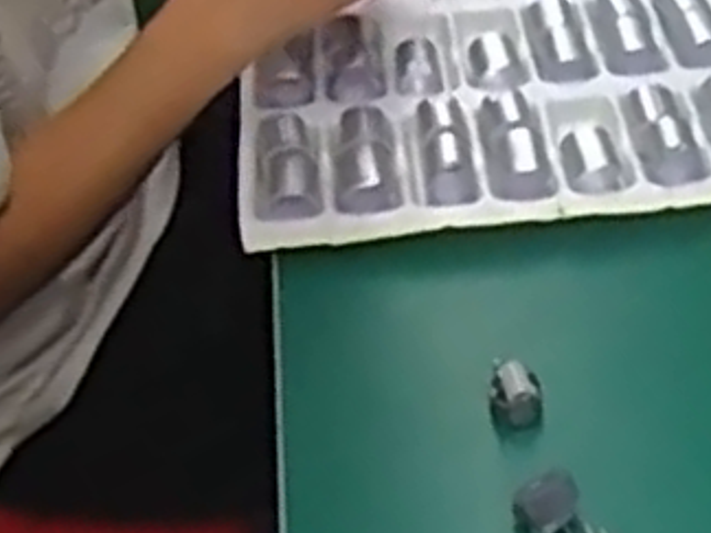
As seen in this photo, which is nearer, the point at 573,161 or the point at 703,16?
the point at 573,161

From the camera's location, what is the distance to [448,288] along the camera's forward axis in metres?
0.729

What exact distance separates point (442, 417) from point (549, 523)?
9.4cm

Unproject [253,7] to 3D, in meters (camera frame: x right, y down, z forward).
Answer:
(-0.053, -0.137, 0.745)

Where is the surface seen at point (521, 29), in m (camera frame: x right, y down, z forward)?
(0.105, -0.150, 0.875)

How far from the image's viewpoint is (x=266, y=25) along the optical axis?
0.754m

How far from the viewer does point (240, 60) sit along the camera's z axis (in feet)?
2.505

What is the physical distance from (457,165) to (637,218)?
0.343 ft

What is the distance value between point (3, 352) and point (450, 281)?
0.904 ft

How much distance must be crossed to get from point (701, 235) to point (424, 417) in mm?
190

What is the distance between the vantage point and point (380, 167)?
0.772 m

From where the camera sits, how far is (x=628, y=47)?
84.5 cm

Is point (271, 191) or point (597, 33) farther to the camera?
point (597, 33)

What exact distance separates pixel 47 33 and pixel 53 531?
0.356m

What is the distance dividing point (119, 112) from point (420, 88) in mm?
193

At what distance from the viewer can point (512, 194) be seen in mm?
763

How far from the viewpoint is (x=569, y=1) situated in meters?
0.891

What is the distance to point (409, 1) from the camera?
35.75 inches

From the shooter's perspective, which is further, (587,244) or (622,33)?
(622,33)

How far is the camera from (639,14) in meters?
0.872

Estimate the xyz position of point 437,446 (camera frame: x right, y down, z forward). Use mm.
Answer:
(40, 86, 663)
